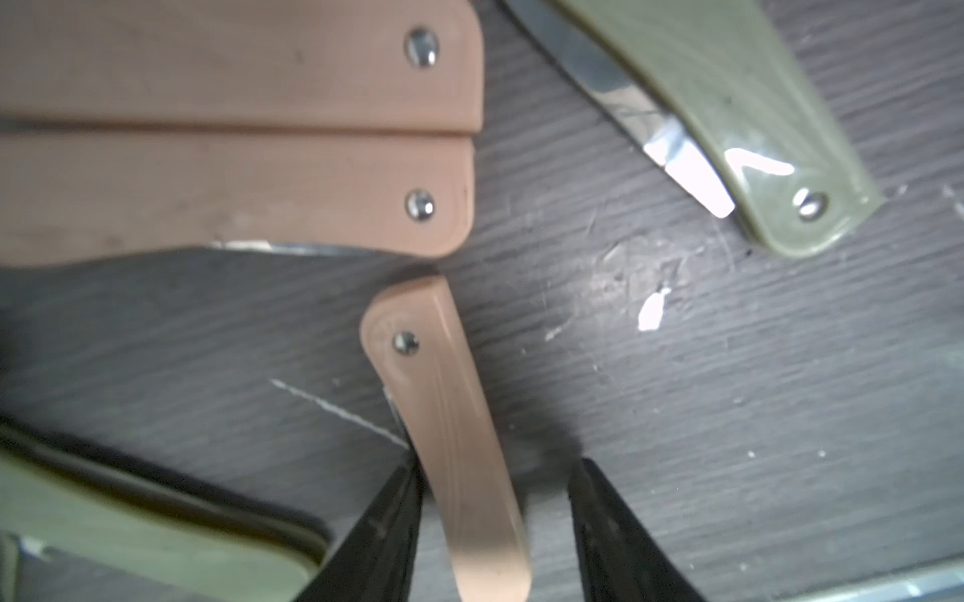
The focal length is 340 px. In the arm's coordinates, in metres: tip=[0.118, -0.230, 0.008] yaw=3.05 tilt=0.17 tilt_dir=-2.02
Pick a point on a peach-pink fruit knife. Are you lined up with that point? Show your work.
Peach-pink fruit knife: at (444, 416)
Where the gripper would land: (491, 480)
Offset right in the picture: about -0.011 m
Offset up in the picture: about 0.026 m
Picture right, in the arm's axes = (cos(yaw), sin(yaw)) = (cos(3.05), sin(3.05)) = (-0.996, 0.091)
Picture up, in the arm's axes = (-sin(yaw), cos(yaw)) = (-0.091, -0.996)
Move = offset right * picture right + offset up * picture up = -0.011 * (-0.996, 0.091) + 0.026 * (-0.091, -0.996) = (0.009, -0.027) m
New position = tip + move = (0.118, -0.230) + (0.009, -0.027) = (0.127, -0.257) m
Length of the move = sqrt(0.009^2 + (-0.027)^2) = 0.028 m
Lined up (within 0.02 m)? 0.028 >= 0.02, so no
